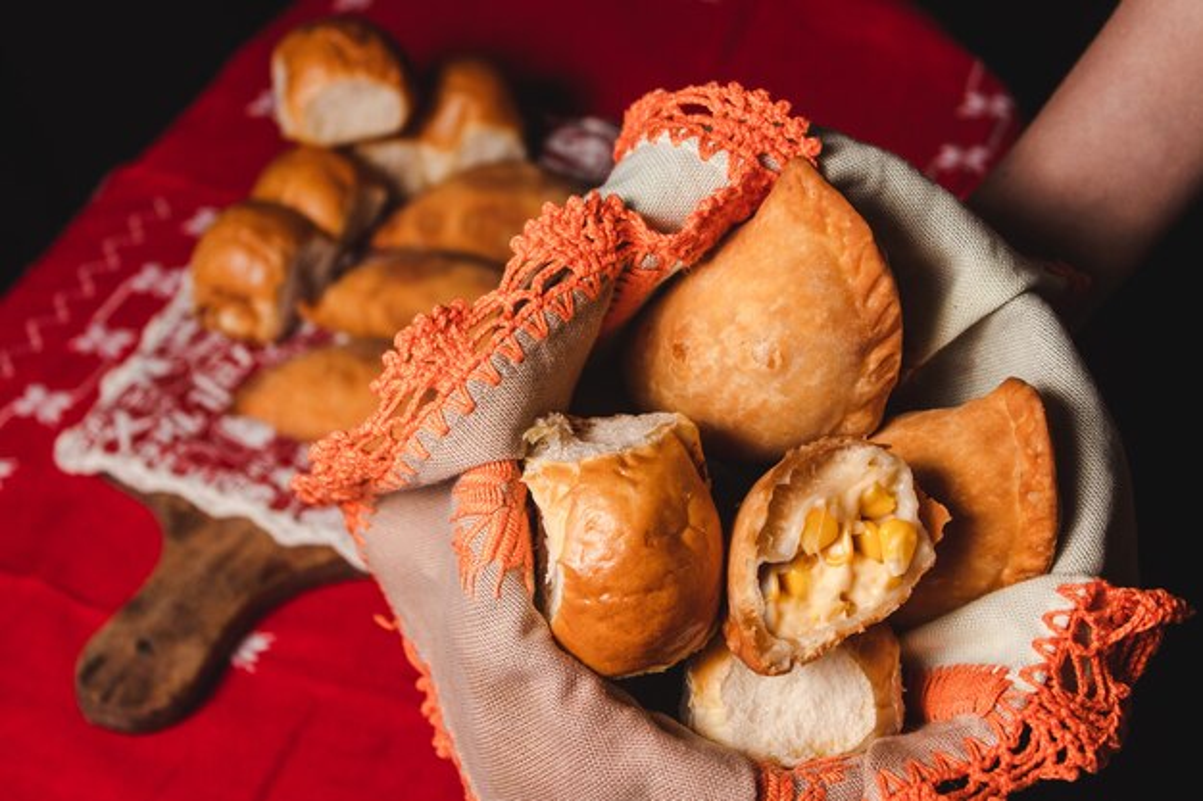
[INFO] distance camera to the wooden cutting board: 814 mm
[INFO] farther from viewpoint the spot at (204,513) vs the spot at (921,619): the spot at (204,513)
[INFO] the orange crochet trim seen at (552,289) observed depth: 615 mm
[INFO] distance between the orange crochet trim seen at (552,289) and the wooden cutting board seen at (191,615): 296 mm
